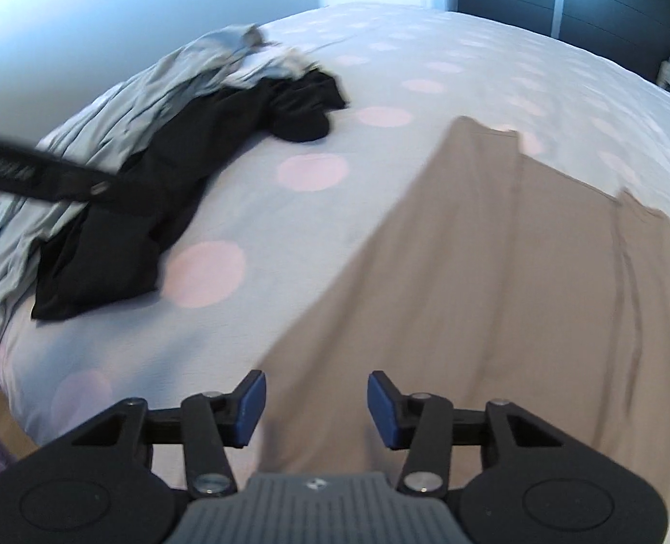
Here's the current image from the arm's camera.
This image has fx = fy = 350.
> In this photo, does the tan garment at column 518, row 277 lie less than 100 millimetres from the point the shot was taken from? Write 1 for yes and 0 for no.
0
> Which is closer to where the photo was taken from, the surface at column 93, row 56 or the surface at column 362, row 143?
the surface at column 362, row 143
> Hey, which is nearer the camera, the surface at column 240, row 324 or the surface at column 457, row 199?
the surface at column 240, row 324
